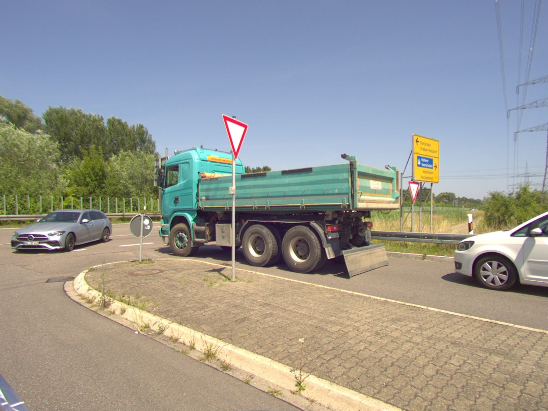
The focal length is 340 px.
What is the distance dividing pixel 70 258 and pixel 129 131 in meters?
68.9

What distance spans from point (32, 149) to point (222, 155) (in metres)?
22.1

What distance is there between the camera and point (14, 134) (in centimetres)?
2416

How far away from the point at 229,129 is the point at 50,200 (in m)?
24.1

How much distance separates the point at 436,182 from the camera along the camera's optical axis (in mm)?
12923

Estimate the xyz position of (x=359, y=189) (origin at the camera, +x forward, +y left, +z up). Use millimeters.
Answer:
(7013, -1725, 315)

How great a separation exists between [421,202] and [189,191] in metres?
8.65

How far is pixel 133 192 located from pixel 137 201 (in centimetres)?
135

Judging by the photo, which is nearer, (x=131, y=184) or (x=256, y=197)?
(x=256, y=197)

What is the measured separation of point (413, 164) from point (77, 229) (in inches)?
496

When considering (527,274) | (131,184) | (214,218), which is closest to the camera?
(527,274)

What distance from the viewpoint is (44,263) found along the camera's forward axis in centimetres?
957

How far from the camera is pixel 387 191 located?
859cm

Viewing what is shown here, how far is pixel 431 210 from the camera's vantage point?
1283 cm

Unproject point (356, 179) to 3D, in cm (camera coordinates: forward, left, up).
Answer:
(701, -167, 50)

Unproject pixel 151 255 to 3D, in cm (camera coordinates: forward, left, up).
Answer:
(1116, 405, -161)

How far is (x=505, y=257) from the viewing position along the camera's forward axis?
20.6 ft

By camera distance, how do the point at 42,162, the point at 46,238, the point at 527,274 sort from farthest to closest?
1. the point at 42,162
2. the point at 46,238
3. the point at 527,274

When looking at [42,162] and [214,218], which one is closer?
[214,218]

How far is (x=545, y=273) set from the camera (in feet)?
19.0

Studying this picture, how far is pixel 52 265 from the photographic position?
9154 millimetres

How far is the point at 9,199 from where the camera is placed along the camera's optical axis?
73.8 feet

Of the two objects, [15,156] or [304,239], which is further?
[15,156]
